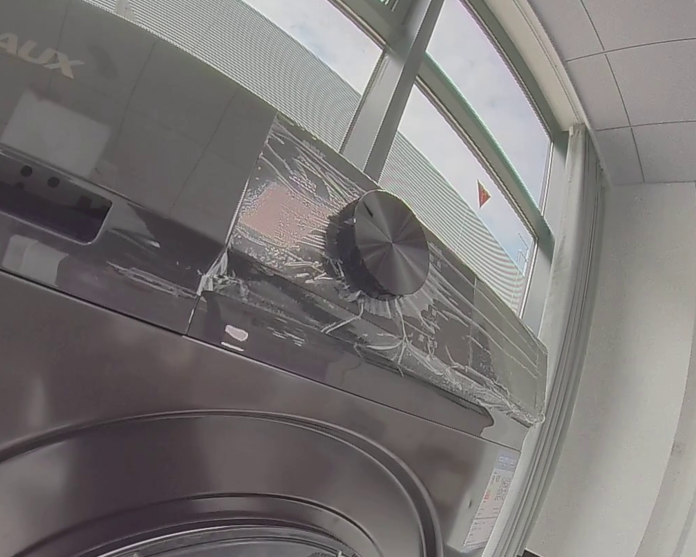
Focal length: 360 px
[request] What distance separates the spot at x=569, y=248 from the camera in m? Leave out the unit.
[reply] 1.923
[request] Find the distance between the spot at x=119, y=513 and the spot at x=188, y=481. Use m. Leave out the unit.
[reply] 0.036
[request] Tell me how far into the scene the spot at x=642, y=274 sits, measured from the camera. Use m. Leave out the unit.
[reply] 2.112
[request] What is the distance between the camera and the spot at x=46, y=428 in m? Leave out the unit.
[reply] 0.101
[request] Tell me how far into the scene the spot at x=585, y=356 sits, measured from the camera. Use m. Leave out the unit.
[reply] 2.119
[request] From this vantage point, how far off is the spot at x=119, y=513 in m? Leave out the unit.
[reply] 0.118
